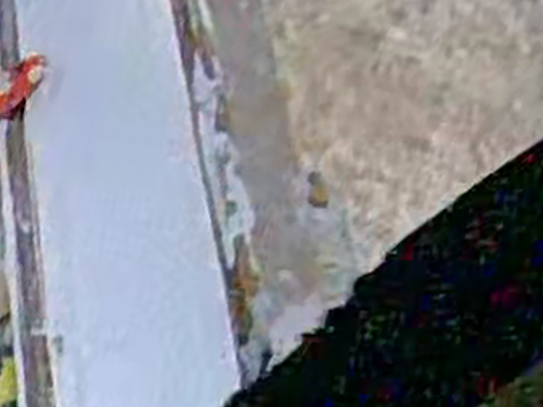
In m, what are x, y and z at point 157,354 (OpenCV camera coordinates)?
(-0.056, 0.075, 0.625)

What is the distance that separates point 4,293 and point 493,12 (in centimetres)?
133.0

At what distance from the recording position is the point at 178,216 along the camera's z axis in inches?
26.72

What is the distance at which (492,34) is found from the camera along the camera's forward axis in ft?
6.109

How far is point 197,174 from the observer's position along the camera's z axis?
0.697 meters

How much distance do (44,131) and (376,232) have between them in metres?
0.950

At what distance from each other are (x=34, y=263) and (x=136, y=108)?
0.107 m

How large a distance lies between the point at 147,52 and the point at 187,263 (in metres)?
0.136

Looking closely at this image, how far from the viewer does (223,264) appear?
67.3 cm

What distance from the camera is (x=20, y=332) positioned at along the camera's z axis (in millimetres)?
649

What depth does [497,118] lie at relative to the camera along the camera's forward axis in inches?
69.16

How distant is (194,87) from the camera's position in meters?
0.732

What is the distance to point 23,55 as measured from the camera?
2.367 feet

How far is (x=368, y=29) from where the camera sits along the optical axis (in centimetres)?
184.1

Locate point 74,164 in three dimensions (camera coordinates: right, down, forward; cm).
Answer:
(-10.7, -2.1, 68.9)

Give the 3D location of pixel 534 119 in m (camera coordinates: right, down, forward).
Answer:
(0.346, -0.109, 1.770)
